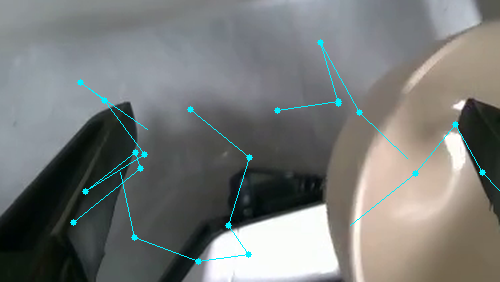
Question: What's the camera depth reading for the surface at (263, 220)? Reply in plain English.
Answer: Measured from the camera, the surface at (263, 220) is 46.2 centimeters away.

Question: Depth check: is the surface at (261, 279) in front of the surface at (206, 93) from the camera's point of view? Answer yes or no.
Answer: Yes.

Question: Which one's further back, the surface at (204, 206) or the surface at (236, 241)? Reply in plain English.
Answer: Of the surface at (204, 206) and the surface at (236, 241), the one with the larger depth is the surface at (204, 206).

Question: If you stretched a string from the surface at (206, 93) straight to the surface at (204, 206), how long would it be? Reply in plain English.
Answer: Going straight from the surface at (206, 93) to the surface at (204, 206) covers 18.1 centimeters.

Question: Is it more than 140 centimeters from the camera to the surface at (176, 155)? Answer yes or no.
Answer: No.

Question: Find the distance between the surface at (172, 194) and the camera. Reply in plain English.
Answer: The surface at (172, 194) lies at roughly 69.4 centimeters from the camera.

